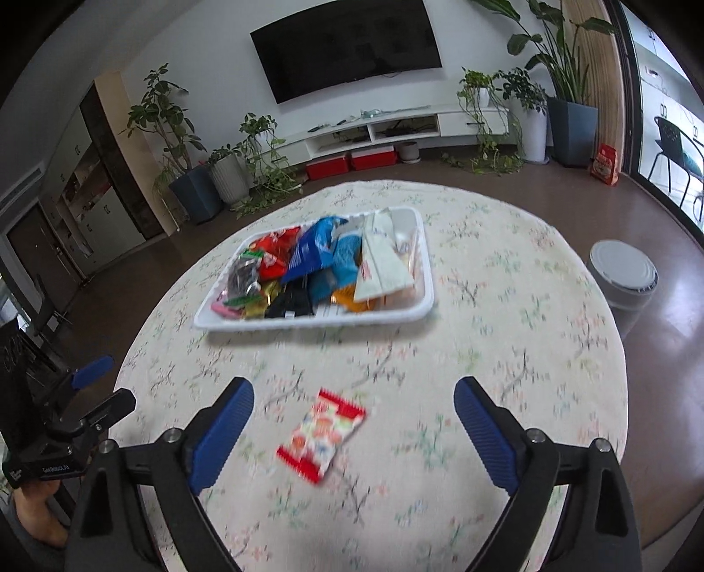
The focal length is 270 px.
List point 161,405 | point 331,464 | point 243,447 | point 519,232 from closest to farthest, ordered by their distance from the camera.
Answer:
point 331,464 → point 243,447 → point 161,405 → point 519,232

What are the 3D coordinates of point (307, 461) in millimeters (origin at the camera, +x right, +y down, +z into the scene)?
(-32, 110, 166)

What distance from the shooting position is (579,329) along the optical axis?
0.586 feet

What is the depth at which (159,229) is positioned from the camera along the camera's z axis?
2408 millimetres

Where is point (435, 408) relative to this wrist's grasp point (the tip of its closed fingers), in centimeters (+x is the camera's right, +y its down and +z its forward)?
(5.9, 3.9, 5.2)

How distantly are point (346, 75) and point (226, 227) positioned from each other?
60.46 inches

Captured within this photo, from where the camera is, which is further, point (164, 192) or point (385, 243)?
point (164, 192)

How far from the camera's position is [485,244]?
289 mm

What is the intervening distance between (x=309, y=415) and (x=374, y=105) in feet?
7.307

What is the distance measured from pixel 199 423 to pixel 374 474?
133 millimetres

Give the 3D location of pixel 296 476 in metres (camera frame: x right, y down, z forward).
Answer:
(-0.042, 0.127, 0.169)

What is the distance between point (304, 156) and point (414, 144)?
83.9 centimetres

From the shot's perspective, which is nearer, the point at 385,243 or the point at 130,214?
the point at 385,243

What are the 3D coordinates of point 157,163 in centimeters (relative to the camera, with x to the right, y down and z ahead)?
(-209.3, -152.7, 201.9)

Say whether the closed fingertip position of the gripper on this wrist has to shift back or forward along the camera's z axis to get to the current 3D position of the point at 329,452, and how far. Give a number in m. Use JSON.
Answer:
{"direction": "forward", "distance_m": 0.038}

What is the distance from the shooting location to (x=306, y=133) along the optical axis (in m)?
1.788

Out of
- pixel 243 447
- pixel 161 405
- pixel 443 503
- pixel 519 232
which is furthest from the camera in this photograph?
pixel 519 232

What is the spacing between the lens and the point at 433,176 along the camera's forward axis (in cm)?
156.1

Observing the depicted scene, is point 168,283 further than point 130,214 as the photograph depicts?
No

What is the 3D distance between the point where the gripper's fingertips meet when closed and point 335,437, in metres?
0.074

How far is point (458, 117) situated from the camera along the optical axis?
137.6 centimetres

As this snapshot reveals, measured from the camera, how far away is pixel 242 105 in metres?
1.659

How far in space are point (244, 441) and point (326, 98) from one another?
7.480ft

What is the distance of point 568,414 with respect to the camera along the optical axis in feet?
0.453

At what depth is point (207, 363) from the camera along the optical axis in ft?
0.914

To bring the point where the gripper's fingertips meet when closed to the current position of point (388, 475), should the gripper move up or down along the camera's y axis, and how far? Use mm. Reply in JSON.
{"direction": "down", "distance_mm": 78}

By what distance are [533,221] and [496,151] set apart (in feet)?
5.432
